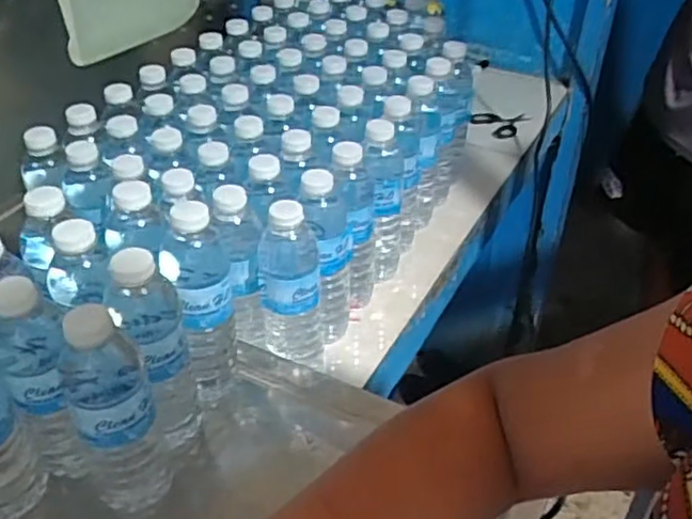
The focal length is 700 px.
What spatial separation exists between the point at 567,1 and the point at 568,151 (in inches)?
11.79

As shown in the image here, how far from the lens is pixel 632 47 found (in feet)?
4.650

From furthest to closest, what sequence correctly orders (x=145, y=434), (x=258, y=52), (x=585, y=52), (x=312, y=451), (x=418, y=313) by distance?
(x=585, y=52)
(x=258, y=52)
(x=418, y=313)
(x=312, y=451)
(x=145, y=434)

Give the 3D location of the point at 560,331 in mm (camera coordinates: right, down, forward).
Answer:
(674, 227, 2196)

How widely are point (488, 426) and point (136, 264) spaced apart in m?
0.274

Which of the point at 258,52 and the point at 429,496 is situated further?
the point at 258,52

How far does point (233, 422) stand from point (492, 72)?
0.895 metres

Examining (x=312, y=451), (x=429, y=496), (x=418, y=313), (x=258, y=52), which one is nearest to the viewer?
(x=429, y=496)

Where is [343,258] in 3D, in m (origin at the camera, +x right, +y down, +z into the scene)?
(-0.003, 0.000, 0.723)

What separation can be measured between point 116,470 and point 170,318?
122mm

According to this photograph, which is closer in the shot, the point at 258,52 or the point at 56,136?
the point at 56,136

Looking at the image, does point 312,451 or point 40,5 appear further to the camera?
point 40,5

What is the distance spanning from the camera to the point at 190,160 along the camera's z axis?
78.7 cm

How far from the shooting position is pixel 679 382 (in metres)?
0.301

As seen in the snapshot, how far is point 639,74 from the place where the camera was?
1.548 metres

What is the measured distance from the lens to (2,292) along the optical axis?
48.5 cm

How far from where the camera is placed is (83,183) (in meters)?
0.784

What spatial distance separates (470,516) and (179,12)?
2.574ft

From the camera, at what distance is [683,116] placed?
4.247 feet

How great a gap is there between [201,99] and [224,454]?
0.446 m

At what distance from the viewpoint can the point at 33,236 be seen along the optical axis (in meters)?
0.645

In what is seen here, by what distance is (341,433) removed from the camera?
642 millimetres

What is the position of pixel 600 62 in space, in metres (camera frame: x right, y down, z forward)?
(0.474, -0.367, 1.306)
